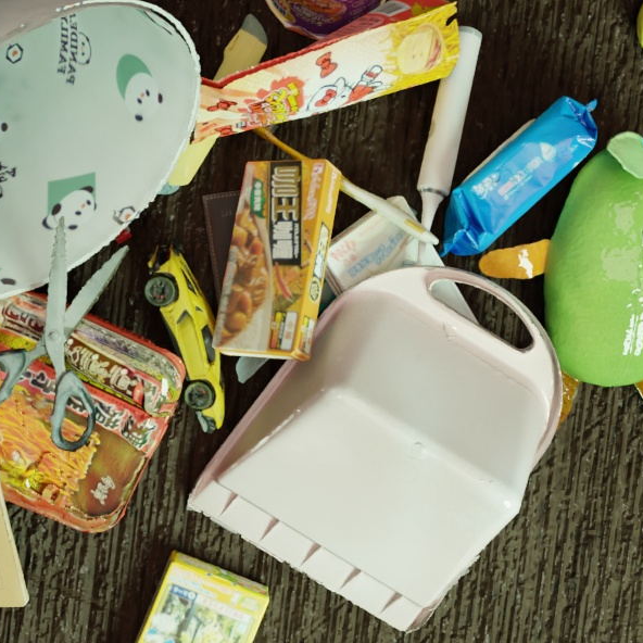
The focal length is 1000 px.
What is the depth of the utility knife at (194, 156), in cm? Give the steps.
Edges: (260, 23), (164, 195)
Real span across the view ≈ 15.9 cm
Span in pixels = sqrt((260 - 164)^2 + (195 - 23)^2) = 197 px
Depth = focal length * real span / span in pixels = 1000 * 15.9 / 197 = 80.7 cm
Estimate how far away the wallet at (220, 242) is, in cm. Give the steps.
Edges: (207, 194), (323, 309)
Real span across the view ≈ 13.3 cm
Span in pixels = sqrt((323 - 207)^2 + (309 - 194)^2) = 163 px
Depth = focal length * real span / span in pixels = 1000 * 13.3 / 163 = 81.6 cm
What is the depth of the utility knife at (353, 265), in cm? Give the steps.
Edges: (236, 375), (419, 241)
Real span across the view ≈ 18.2 cm
Span in pixels = sqrt((419 - 236)^2 + (375 - 241)^2) = 227 px
Depth = focal length * real span / span in pixels = 1000 * 18.2 / 227 = 80.2 cm
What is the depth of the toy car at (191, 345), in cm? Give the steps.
Edges: (155, 250), (221, 426)
Real span across the view ≈ 14.9 cm
Span in pixels = sqrt((221 - 155)^2 + (426 - 250)^2) = 188 px
Depth = focal length * real span / span in pixels = 1000 * 14.9 / 188 = 79.3 cm
